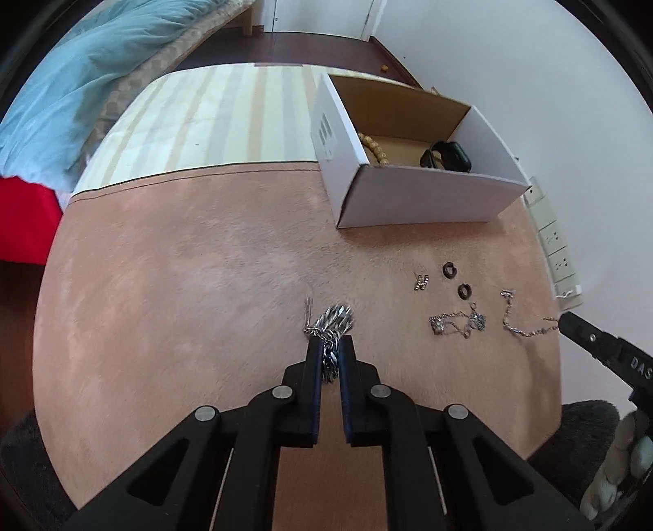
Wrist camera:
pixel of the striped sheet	[212, 118]
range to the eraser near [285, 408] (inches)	Not in view.
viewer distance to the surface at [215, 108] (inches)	9
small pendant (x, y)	[421, 282]
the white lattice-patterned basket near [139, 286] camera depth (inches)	White lattice-patterned basket not visible.
